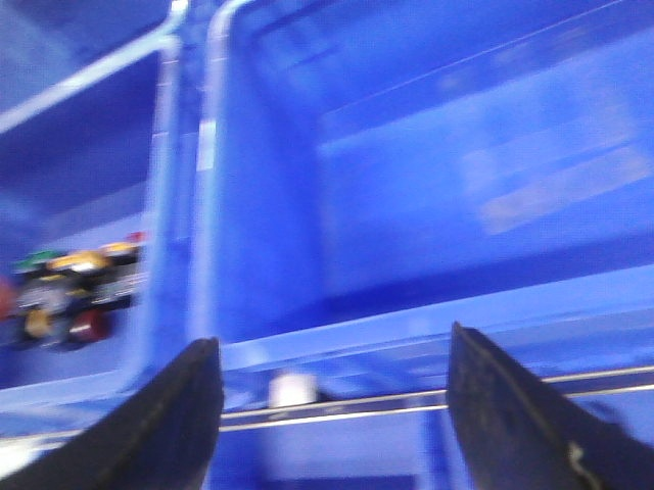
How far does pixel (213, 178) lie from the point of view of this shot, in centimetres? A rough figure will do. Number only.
36
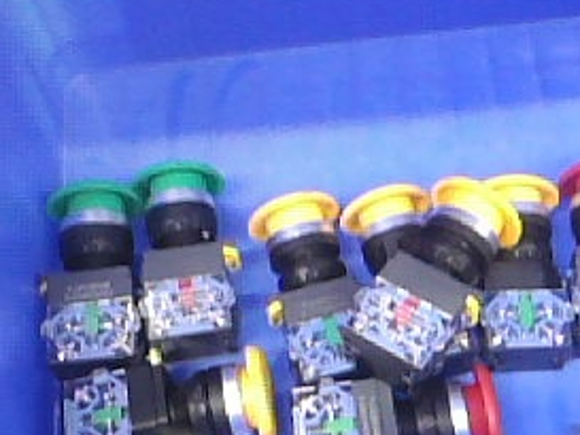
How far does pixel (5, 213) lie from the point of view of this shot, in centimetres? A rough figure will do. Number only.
40
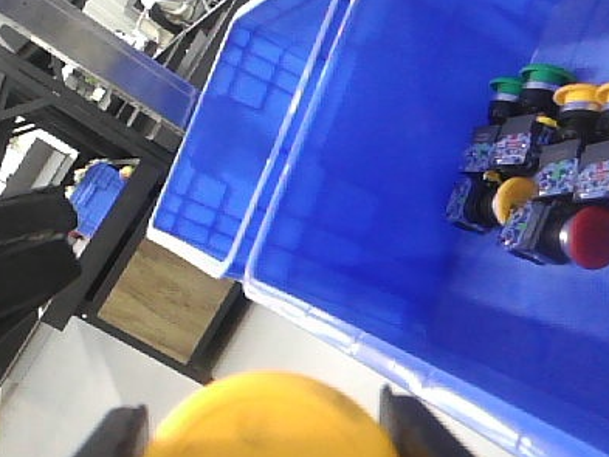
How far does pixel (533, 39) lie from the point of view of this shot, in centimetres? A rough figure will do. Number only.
64
